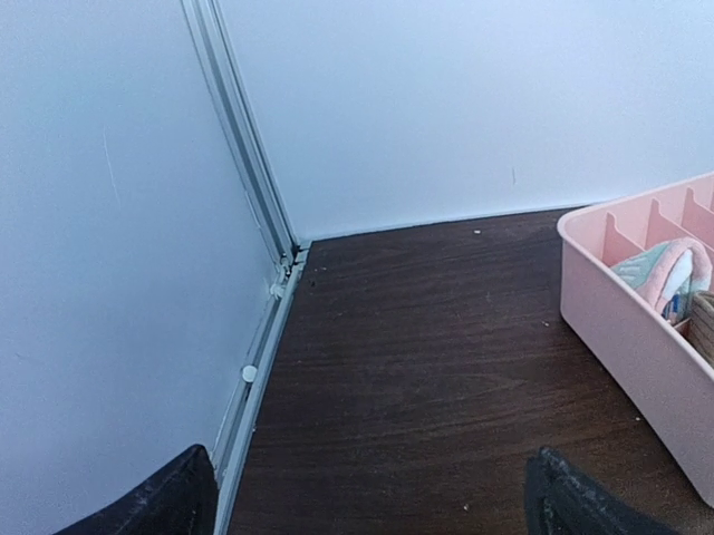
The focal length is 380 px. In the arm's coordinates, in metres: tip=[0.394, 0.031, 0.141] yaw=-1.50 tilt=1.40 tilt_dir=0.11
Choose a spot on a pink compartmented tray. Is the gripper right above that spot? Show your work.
Pink compartmented tray: pixel (667, 379)
Going straight down, the gripper lands: below the image
Error right in the image: about 0.154 m
Error up in the image: about 0.054 m
Image right, in the arm's axes = (cos(yaw), sin(yaw)) = (cos(-1.50), sin(-1.50)) = (0.071, -0.997)
Image up, in the arm's axes = (-sin(yaw), cos(yaw)) = (0.997, 0.071)
Move = error right * image right + error up * image up = 0.154 * (0.071, -0.997) + 0.054 * (0.997, 0.071) = (0.065, -0.150) m
Target = tip + move = (0.394, 0.031) + (0.065, -0.150) = (0.459, -0.119) m
Distance to move = sqrt(0.065^2 + (-0.150)^2) = 0.163 m
Lined up (within 0.02 m)? 0.163 >= 0.02, so no
